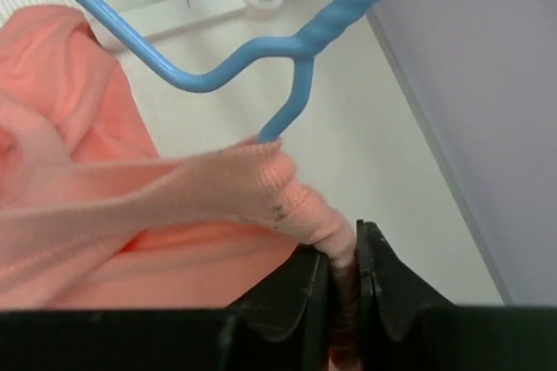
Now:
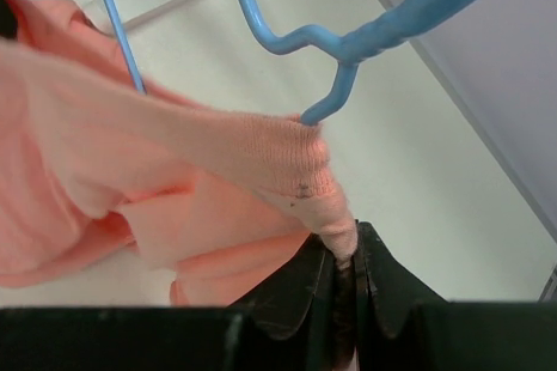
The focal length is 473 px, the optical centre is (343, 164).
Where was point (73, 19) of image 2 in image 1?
[76, 30]
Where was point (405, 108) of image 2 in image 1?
[391, 166]
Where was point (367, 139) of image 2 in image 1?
[347, 192]
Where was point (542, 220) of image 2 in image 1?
[502, 297]
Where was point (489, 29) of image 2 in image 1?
[485, 107]
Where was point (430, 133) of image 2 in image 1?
[410, 195]
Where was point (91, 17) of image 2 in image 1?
[95, 30]
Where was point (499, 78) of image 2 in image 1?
[486, 154]
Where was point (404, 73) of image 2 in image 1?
[396, 132]
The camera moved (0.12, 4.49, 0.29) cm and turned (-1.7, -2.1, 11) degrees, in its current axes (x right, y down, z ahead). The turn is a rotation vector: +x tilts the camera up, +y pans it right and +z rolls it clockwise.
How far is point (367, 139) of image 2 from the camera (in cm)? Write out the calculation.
Match in image 1: (347, 192)
Lens distortion: small
Without the rotation = (347, 192) rotated by (1.7, 2.1, -11) degrees = (368, 175)
Shift in y = 175 - 139 = 36 px
Pixels from centre = 175 - 164 = 11 px
Depth = (focal length * move down - pixels from centre * move ahead) / shift = (473 * 4.49 - 11 * 0.29) / 36 = (2123.77 - 3.19) / 36 = 2120.58 / 36 = 58.9 cm
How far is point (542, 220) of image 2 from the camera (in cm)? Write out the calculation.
Match in image 1: (502, 297)
Lens distortion: small
Without the rotation = (502, 297) rotated by (1.7, 2.1, -11) degrees = (542, 249)
Shift in y = 249 - 220 = 29 px
Pixels from centre = 249 - 164 = 85 px
Depth = (focal length * move down - pixels from centre * move ahead) / shift = (473 * 4.49 - 85 * 0.29) / 29 = (2123.77 - 24.65) / 29 = 2099.12 / 29 = 72.4 cm
